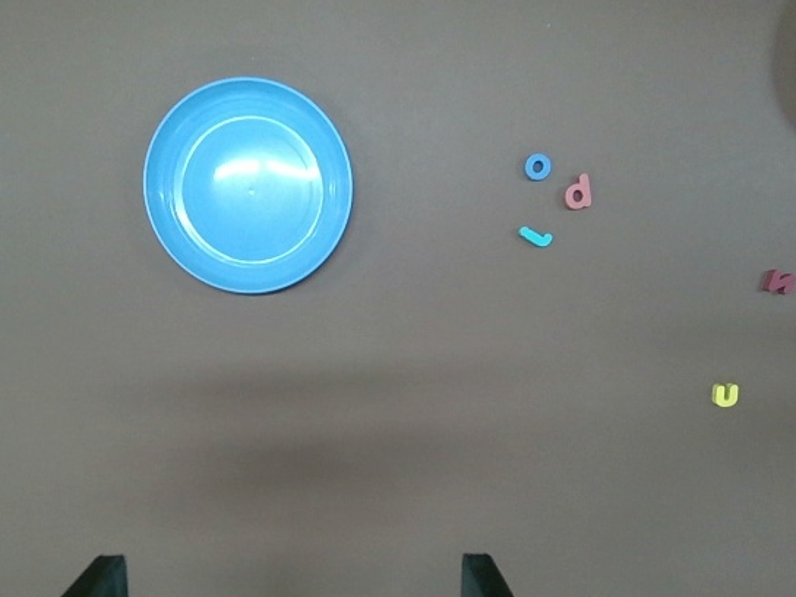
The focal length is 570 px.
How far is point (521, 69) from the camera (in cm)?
54.0
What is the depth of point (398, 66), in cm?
53.8
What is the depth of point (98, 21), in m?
0.528
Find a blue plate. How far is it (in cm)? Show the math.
Location: (248, 180)
Edge pixels: (172, 110), (323, 261)
Apparent size = sqrt((323 - 172)^2 + (261 - 110)^2) = 214 px
Real size ≈ 19.7 cm
Distance = focal length * real size / apparent size = 570 * 19.7 / 214 = 52.5 cm
